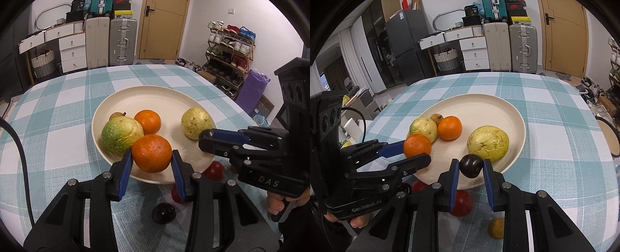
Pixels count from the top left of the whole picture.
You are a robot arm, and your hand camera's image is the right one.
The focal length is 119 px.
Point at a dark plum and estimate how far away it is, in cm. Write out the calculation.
Pixel: (471, 166)
Opposite edges: (465, 176), (476, 154)
Span in pixels = √((476 − 465)² + (176 − 154)²) = 25 px
Actual span ≈ 2.4 cm
Depth = focal length × actual span / span in pixels = 119 × 2.4 / 25 = 11.4 cm
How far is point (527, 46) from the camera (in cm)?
108.4
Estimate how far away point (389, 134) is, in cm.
25.1
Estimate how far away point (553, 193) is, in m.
0.109
